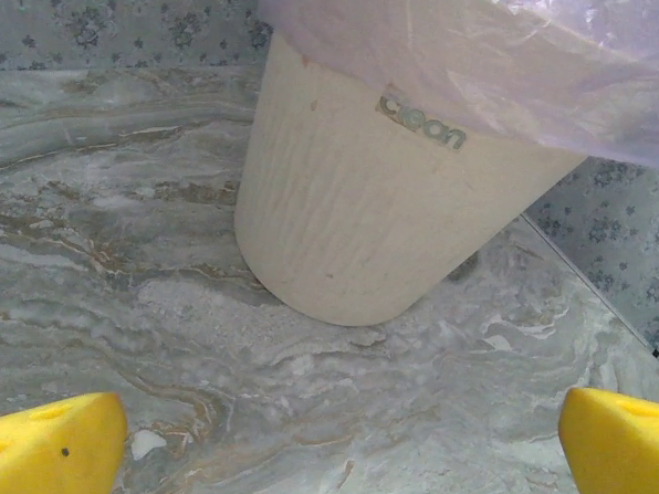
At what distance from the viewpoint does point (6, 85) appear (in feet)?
1.443

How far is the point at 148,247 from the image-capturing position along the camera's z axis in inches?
15.26

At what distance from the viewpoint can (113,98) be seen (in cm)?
48.4

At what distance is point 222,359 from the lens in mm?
351

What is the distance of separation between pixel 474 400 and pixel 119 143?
442 mm

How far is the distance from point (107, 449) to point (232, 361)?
27.2 centimetres

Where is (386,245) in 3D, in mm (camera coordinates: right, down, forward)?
(40, -1, 307)

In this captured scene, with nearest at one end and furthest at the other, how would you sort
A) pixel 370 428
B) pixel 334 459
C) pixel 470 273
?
1. pixel 334 459
2. pixel 370 428
3. pixel 470 273

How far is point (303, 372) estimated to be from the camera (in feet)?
1.212

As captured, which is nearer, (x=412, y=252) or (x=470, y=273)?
(x=412, y=252)

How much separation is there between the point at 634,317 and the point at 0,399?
0.778 metres

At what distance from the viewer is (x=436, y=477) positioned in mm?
355

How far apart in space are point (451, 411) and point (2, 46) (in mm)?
585

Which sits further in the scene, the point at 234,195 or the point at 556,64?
the point at 234,195

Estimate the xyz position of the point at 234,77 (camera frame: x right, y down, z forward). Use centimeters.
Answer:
(-12.9, -23.1, 59.5)

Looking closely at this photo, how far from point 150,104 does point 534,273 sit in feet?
1.729

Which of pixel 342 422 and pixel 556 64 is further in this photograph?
pixel 342 422

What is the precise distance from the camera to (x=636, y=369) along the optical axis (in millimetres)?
535

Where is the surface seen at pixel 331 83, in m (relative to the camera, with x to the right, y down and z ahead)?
(0.001, -0.087, 0.233)

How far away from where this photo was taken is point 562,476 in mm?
400

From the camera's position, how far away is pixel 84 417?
0.263ft

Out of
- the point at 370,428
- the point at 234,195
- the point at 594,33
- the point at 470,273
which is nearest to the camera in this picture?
the point at 594,33
